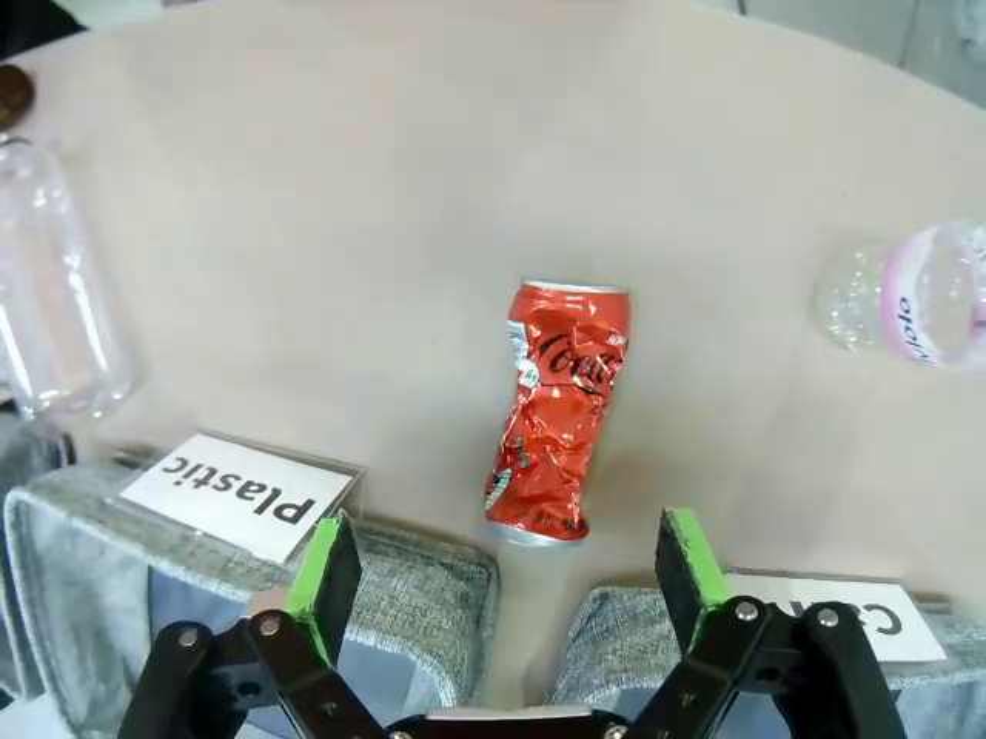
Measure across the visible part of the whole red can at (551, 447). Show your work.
Physical size ≈ 11.3 cm
Edges: (538, 539), (574, 286)
Size in the image = √((574 − 538)² + (539 − 286)²) = 256 px
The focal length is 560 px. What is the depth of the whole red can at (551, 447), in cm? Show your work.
Depth = focal length × physical size / size in the image = 560 × 11.3 / 256 = 24.7 cm
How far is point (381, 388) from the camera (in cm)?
29.8
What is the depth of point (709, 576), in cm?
10.4
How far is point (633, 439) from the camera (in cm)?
27.9
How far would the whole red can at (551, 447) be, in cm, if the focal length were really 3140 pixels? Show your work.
Depth = focal length × physical size / size in the image = 3140 × 11.3 / 256 = 138.6 cm
